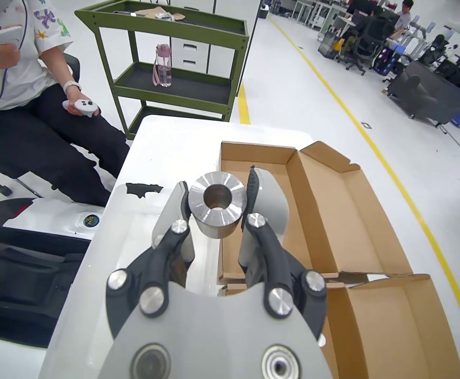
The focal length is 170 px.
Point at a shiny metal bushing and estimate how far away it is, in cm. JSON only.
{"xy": [216, 217], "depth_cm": 10.6}
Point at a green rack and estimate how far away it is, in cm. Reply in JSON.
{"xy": [192, 90], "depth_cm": 103.8}
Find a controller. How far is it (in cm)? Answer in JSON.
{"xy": [87, 107], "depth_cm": 57.2}
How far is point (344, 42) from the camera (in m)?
2.942
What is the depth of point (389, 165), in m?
1.524
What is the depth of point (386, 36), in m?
2.547
